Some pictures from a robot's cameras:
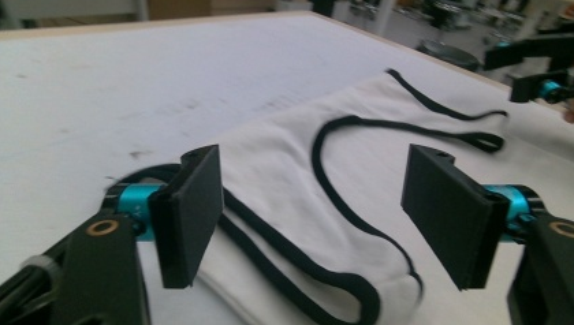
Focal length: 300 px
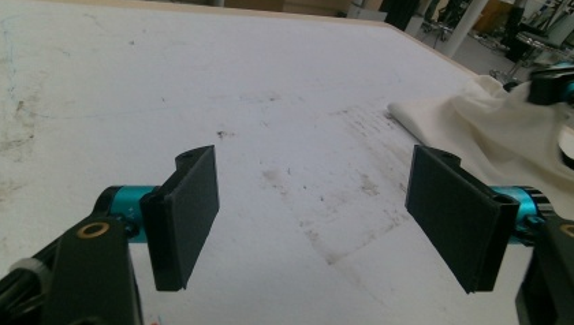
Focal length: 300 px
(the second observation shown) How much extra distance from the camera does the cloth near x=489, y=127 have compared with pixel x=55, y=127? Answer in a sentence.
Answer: I'd say 9.2 cm.
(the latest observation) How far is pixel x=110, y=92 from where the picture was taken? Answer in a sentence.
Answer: That's 22.6 cm.
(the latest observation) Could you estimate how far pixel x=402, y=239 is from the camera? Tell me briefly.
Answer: 19.3 cm.
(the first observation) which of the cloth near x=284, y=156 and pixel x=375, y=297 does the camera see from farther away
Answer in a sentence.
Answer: The cloth near x=284, y=156, it's more distant.
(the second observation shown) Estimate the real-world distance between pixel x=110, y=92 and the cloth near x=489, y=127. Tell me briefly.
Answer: 33.2 cm
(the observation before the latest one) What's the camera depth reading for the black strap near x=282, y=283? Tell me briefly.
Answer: Estimated at 14.8 cm.
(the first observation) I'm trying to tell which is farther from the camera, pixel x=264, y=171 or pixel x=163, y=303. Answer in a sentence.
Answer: Pixel x=264, y=171 is the more distant one.
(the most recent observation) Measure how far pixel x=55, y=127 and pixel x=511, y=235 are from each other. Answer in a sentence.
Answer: It's about 23.5 cm.
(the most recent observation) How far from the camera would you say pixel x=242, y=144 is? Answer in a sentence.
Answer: It's about 22.2 cm away.
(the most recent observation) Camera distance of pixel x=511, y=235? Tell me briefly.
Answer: Somewhere near 7.4 cm.
